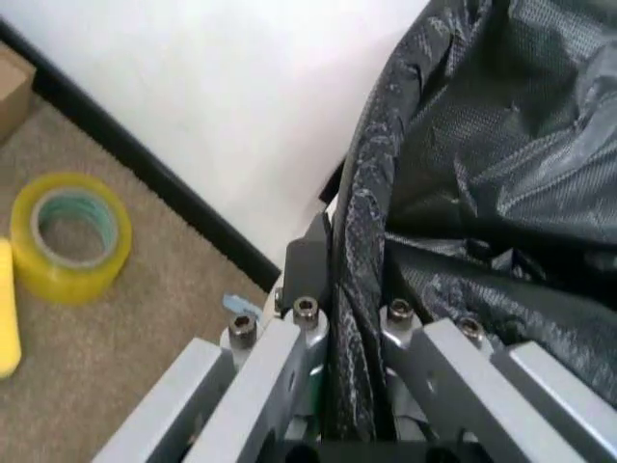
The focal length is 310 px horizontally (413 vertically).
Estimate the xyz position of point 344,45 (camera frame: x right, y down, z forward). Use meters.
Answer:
(0.045, -0.164, 0.360)

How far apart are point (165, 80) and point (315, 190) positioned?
23.5cm

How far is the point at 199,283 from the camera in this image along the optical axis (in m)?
0.50

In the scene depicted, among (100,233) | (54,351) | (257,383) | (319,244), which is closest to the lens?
(257,383)

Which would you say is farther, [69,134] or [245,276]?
[245,276]

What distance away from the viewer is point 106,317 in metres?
0.40

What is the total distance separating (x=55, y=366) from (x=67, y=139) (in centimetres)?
24.5

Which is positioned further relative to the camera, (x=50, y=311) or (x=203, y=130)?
(x=203, y=130)

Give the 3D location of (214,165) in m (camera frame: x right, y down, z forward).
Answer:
(-0.138, -0.079, 0.473)

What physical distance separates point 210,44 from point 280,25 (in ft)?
0.30

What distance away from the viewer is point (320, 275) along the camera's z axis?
10.0cm

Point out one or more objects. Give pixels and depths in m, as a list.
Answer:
- yellow tape roll [69, 234]: 0.402 m

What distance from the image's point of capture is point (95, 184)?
41.3 centimetres

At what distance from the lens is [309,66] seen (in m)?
0.38

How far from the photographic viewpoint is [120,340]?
1.309ft

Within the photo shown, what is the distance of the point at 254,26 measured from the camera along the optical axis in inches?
14.30

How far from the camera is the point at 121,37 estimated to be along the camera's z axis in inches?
15.42

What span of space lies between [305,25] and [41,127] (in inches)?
15.00
